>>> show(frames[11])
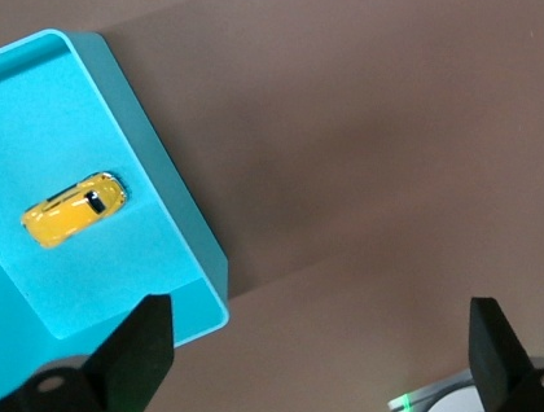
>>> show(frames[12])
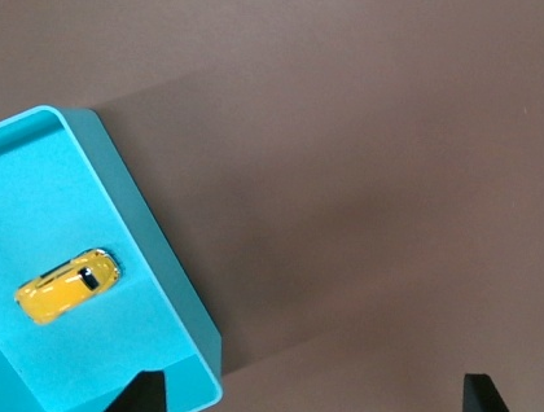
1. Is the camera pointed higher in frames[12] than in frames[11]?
yes
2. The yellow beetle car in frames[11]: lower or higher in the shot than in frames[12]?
higher
